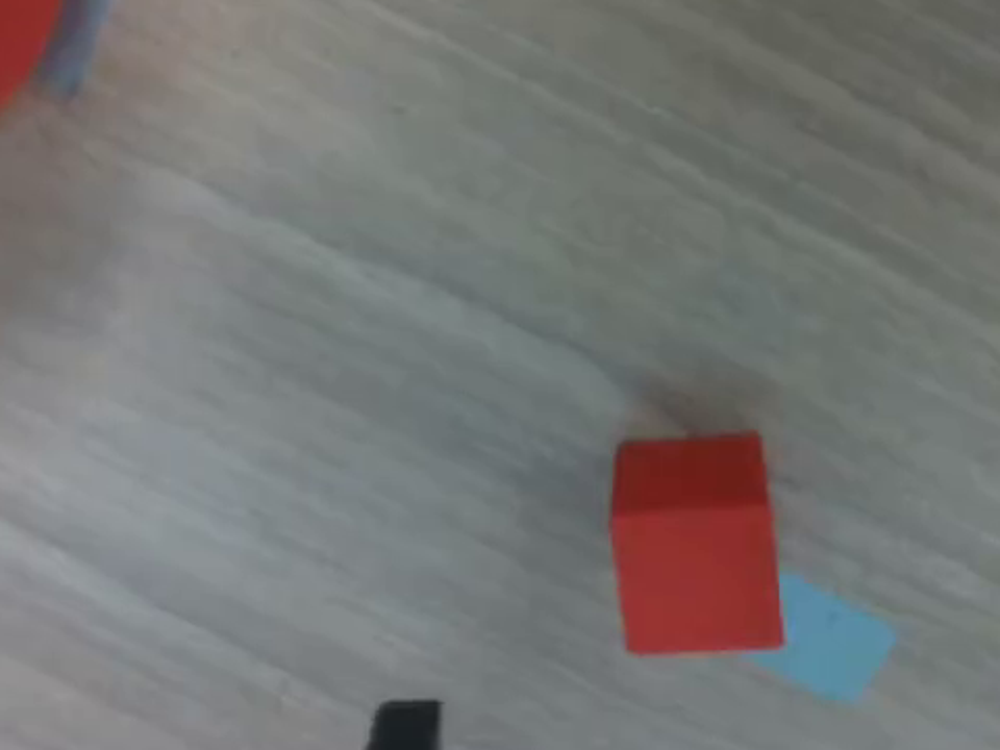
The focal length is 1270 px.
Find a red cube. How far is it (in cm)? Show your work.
Location: (692, 511)
Opposite edges: (684, 439), (703, 651)
Span in pixels = √((703 − 684)² + (651 − 439)²) = 213 px
Actual span ≈ 3.4 cm
Depth = focal length × actual span ÷ span in pixels = 1270 × 3.4 ÷ 213 = 20.3 cm
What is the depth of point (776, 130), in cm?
20.0
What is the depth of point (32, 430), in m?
0.234
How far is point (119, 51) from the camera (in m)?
0.209
